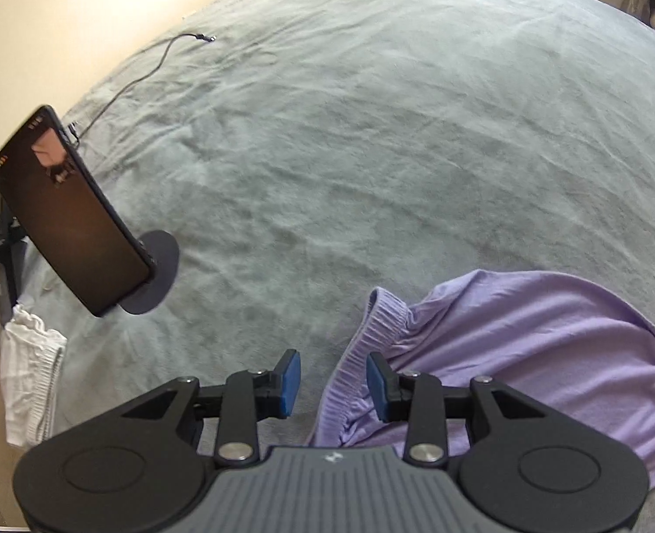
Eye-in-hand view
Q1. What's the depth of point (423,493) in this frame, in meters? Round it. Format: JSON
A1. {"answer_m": 0.04}

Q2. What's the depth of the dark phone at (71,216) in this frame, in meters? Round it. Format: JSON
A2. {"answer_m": 0.18}

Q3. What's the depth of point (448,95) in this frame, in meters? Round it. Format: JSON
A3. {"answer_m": 0.31}

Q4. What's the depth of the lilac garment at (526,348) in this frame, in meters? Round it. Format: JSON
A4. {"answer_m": 0.17}

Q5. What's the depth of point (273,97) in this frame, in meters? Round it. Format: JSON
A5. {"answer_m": 0.36}

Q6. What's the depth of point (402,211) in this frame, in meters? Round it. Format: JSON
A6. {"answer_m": 0.25}

